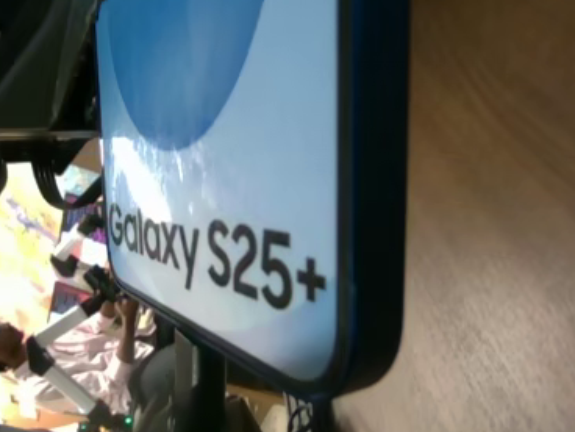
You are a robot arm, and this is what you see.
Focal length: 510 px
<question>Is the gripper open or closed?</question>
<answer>That can't be told from this photo, as no gripper fingers are clearly visible.</answer>
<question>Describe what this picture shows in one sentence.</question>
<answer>A flat, dark-edged device with a pale blue face marked Galaxy S25+ is seen close up beside a brown wood-grain surface, with a person and a white and black jointed arm in the background.</answer>
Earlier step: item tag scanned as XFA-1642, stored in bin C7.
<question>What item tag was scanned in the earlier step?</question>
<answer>XFA-1642</answer>
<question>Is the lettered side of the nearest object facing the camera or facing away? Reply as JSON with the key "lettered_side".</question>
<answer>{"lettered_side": "facing the camera"}</answer>
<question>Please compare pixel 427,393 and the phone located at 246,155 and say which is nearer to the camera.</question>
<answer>phone located at 246,155</answer>
